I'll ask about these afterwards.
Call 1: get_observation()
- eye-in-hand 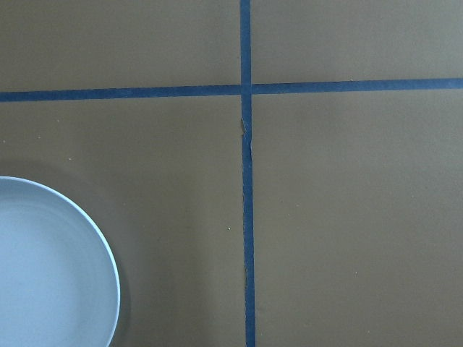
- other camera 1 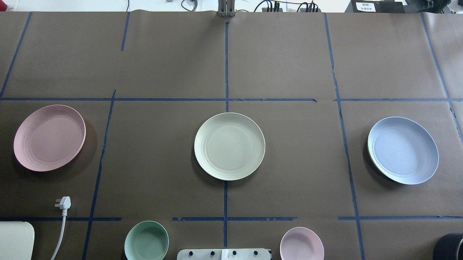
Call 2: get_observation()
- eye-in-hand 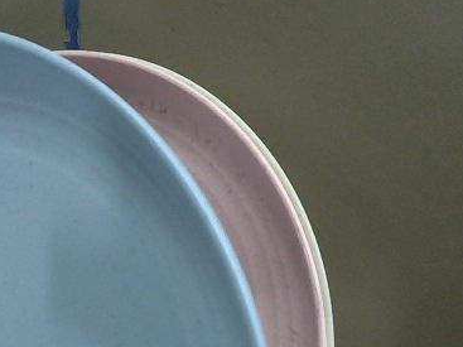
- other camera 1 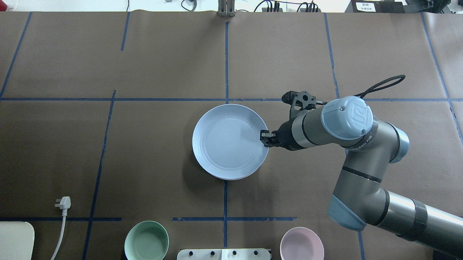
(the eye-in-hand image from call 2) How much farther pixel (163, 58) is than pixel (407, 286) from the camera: 0.038 m.
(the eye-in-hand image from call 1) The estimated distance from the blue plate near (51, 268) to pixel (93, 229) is 0.069 m.
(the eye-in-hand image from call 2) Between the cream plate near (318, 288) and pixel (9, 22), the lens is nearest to the cream plate near (318, 288).
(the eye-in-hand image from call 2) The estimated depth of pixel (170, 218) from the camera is 0.178 m.
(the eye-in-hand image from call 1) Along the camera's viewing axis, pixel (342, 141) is 0.334 m out.
